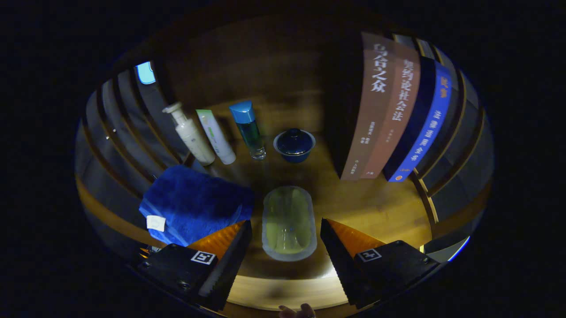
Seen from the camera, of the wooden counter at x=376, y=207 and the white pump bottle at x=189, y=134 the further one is the white pump bottle.
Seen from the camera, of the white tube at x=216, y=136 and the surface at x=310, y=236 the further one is the white tube at x=216, y=136.
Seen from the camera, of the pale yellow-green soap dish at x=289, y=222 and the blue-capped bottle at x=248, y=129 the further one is the blue-capped bottle.
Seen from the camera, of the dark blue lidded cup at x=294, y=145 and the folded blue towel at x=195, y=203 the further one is the dark blue lidded cup.
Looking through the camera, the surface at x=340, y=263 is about 3in away.
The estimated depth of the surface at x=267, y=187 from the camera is 10in.
